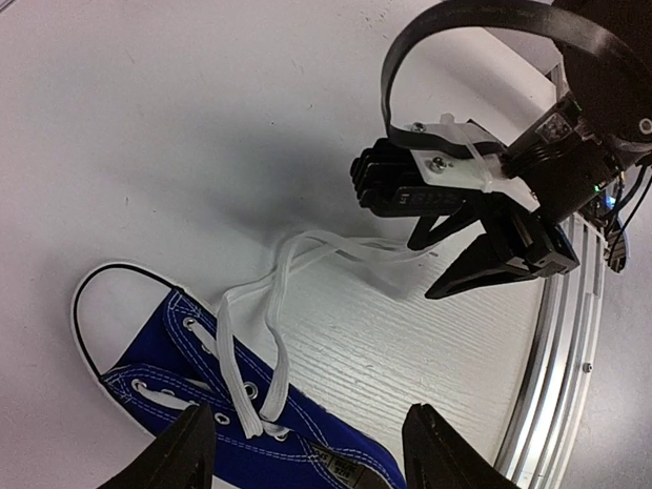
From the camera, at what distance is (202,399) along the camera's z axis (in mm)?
177

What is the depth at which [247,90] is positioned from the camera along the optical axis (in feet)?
0.96

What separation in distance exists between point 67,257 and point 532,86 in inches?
23.31

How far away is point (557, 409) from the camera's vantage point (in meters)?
0.28

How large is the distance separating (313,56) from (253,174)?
0.496ft

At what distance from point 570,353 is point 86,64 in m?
0.56

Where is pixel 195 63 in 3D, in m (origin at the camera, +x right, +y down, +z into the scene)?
(-0.120, -0.167, 0.287)

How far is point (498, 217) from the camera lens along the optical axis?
189 mm

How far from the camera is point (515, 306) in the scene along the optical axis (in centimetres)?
31.0

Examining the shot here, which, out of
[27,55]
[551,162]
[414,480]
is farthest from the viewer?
[27,55]

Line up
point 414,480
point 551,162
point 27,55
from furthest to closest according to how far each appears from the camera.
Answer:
1. point 27,55
2. point 551,162
3. point 414,480

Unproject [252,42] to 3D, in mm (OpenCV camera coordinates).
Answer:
(-71, -200, 312)

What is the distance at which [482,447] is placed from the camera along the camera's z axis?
26.1 cm

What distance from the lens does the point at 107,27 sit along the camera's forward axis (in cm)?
27.3

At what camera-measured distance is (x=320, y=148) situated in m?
0.30

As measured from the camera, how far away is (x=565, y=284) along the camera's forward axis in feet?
1.08

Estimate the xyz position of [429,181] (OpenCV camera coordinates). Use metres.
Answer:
(0.045, -0.027, 0.151)

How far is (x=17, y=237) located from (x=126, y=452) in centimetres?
17.9

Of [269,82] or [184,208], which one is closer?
[184,208]

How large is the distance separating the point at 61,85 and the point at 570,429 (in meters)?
0.60

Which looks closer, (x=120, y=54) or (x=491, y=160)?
(x=491, y=160)

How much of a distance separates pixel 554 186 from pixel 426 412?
6.13 inches

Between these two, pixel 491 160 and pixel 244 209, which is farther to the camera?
pixel 244 209
